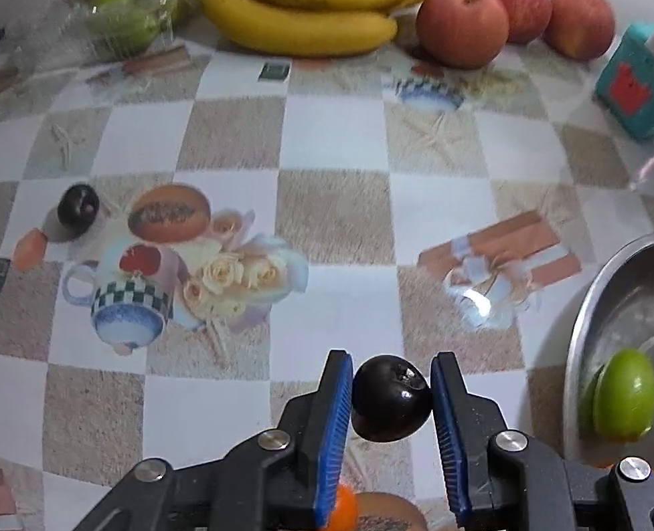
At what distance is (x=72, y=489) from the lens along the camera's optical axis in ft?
0.54

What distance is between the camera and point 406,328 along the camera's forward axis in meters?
0.21

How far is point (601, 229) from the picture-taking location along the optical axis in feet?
0.77

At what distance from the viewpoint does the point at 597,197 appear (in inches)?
9.67

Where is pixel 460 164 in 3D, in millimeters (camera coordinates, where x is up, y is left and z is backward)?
(66, -86, -252)

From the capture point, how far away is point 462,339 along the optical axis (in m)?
0.21

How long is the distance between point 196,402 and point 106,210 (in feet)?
0.43

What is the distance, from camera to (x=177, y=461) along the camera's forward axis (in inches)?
7.02

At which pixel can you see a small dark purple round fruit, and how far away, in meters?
[391, 398], 0.115 meters

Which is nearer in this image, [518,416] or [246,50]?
[518,416]

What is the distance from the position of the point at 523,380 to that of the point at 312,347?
0.11 meters

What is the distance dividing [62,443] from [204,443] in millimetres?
87

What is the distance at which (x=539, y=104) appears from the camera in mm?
282

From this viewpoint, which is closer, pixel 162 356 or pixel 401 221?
pixel 162 356

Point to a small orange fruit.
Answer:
(336, 515)

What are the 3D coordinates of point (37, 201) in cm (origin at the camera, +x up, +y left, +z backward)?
(4.2, 20.5, -23.4)

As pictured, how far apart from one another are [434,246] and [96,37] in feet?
1.12

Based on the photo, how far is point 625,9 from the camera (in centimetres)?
32.6

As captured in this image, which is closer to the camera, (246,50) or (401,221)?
(401,221)
